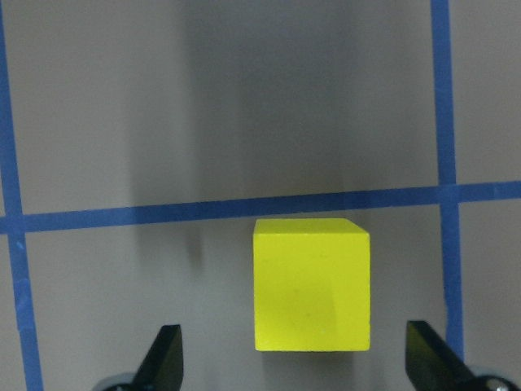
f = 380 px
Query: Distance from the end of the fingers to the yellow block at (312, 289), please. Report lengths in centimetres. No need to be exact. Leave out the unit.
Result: 2
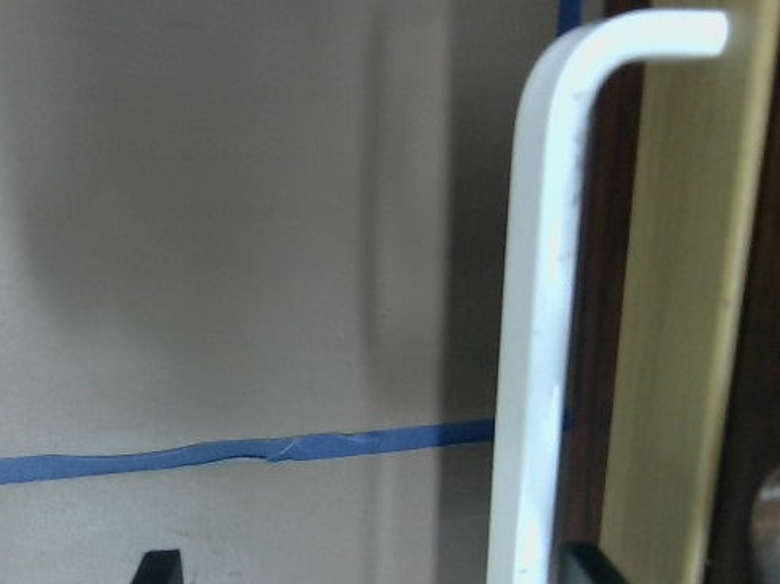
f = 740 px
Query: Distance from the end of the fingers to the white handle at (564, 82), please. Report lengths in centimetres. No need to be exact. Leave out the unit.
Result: 11
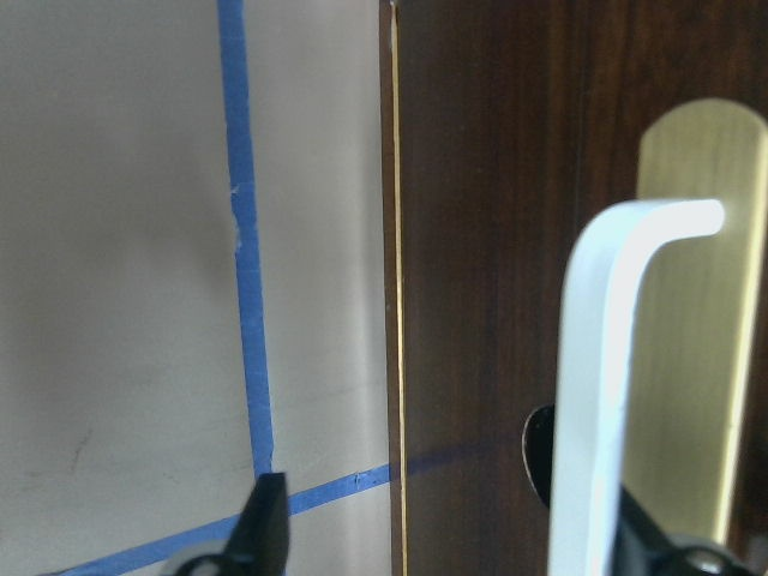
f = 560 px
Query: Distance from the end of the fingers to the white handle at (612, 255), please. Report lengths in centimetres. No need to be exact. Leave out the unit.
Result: 9
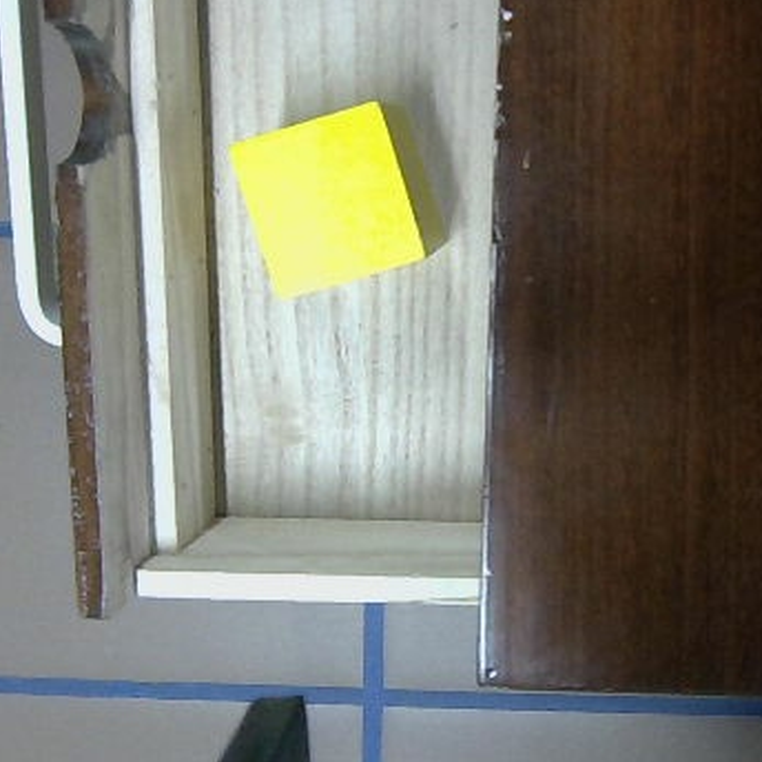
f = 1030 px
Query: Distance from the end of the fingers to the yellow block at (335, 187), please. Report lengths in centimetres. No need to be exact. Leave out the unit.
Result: 20
